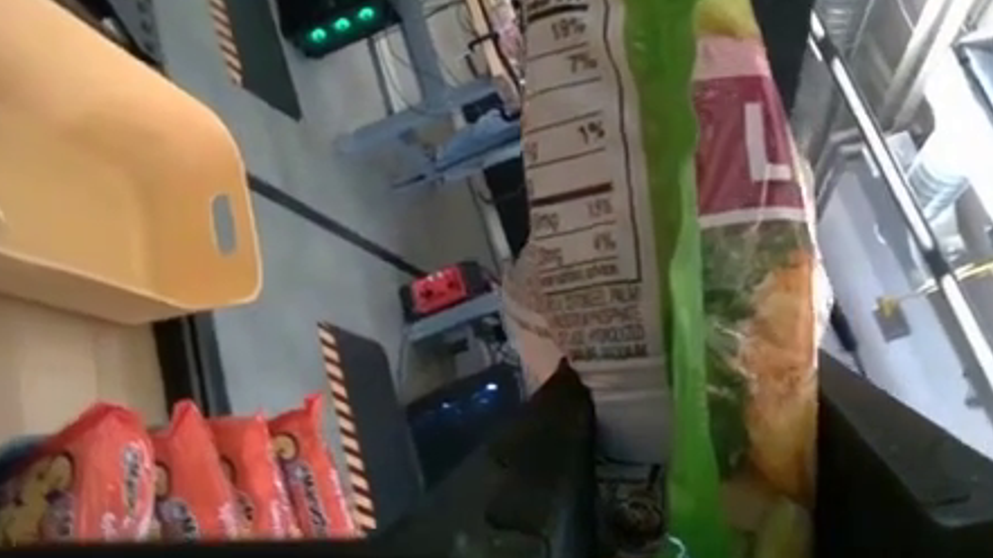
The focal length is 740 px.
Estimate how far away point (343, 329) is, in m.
2.558
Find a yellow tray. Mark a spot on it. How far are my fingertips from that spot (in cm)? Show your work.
Where the fingertips would meet: pixel (660, 391), depth ≈ 10.9 cm
Yellow tray: pixel (59, 176), depth ≈ 43.8 cm
Ahead = object depth − fingertip depth = 43.8 − 10.9 = 32.9 cm
Right of the fingertips ≈ -32.9 cm
Down from the fingertips ≈ -7.3 cm
Straight-line distance = √(ahead² + right² + down²) = √(32.9² + (-32.9)² + (-7.3)²) = 47.1 cm
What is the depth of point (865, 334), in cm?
395.2
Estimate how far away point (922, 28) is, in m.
3.162
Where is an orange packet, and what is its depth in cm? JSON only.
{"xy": [194, 489], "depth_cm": 30.7}
